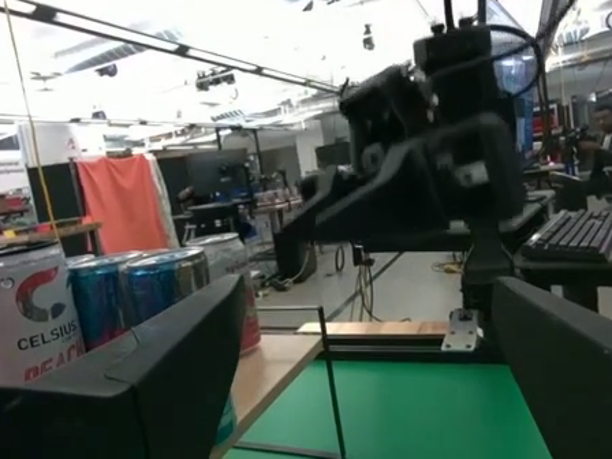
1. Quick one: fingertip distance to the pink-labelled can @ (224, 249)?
about 13.8 in
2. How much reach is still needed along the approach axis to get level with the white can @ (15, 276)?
about 5.6 in
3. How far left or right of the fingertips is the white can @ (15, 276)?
left 8.0 in
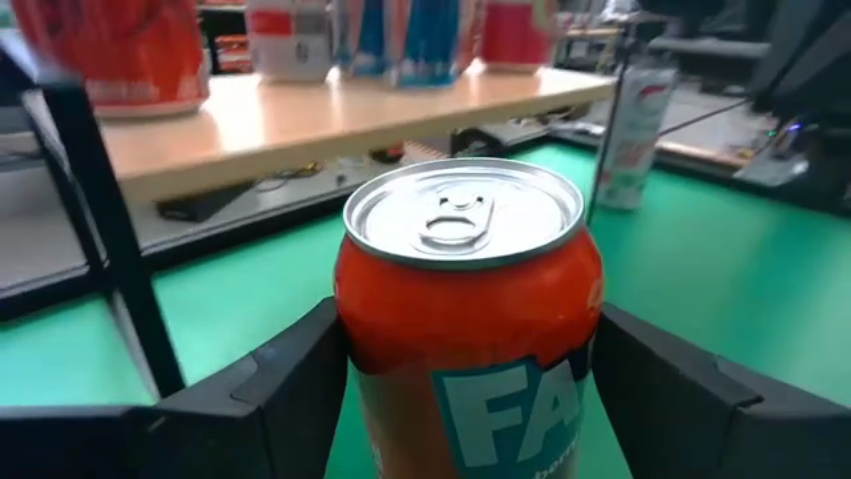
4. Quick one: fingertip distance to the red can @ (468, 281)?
about 1.4 in
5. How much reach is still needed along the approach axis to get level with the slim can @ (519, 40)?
about 12.5 in
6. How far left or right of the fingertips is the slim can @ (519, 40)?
right 2.7 in
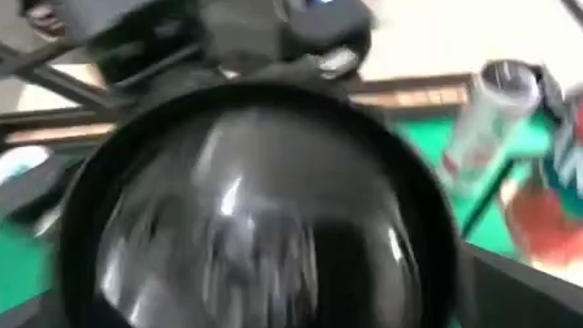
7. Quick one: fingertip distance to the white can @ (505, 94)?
about 13.3 in
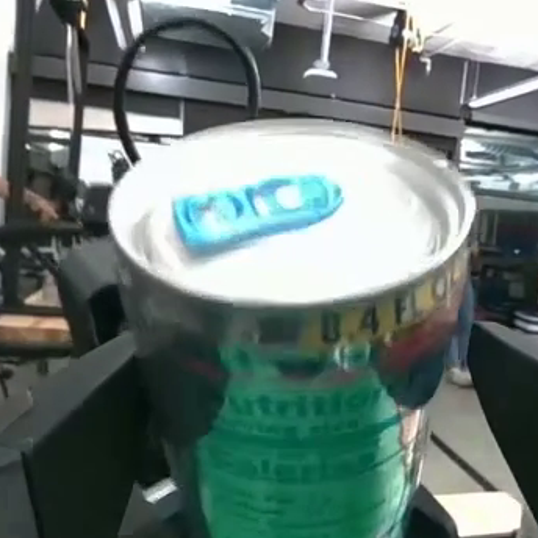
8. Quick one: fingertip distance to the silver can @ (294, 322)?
about 1.7 in
